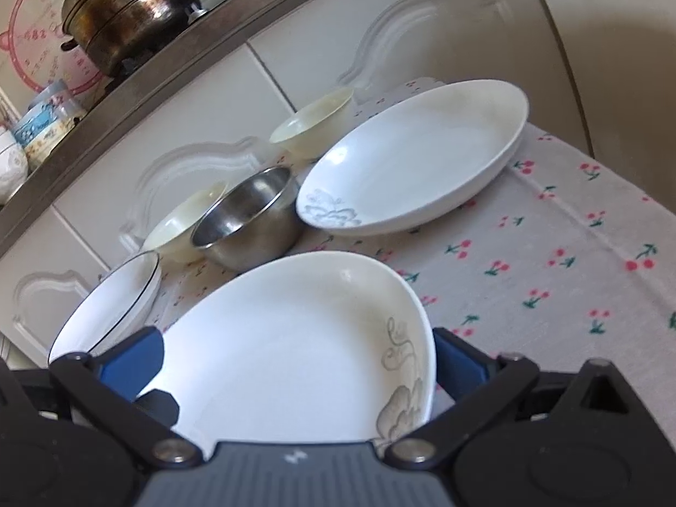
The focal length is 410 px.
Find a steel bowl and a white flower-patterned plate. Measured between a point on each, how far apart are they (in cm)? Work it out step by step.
Steel bowl: pixel (253, 224), depth ≈ 26.0 cm
White flower-patterned plate: pixel (425, 154), depth ≈ 27.7 cm
Gap in the image plane ≈ 13.1 cm
Depth gap = 27.7 - 26.0 = 1.7 cm
Distance = sqrt(gap in the image plane^2 + depth gap^2) = sqrt(13.1^2 + 1.7^2) = 13.2 cm
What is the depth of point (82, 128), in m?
0.452
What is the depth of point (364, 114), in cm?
44.1
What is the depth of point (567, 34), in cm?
38.5
